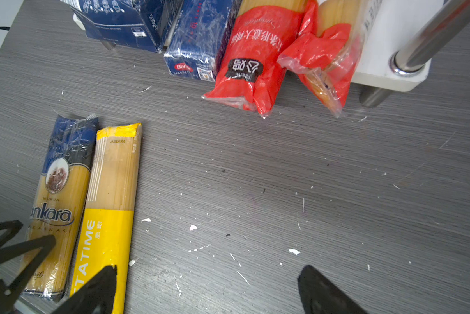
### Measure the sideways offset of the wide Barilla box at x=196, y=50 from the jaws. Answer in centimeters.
1.2 centimeters to the left, roughly.

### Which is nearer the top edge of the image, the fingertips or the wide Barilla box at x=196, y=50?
The wide Barilla box at x=196, y=50 is nearer the top of the image than the fingertips.

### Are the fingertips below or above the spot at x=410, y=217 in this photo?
In the photo, the fingertips are below the spot at x=410, y=217.

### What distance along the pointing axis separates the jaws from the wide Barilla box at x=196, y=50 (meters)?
Looks like 0.177 meters.

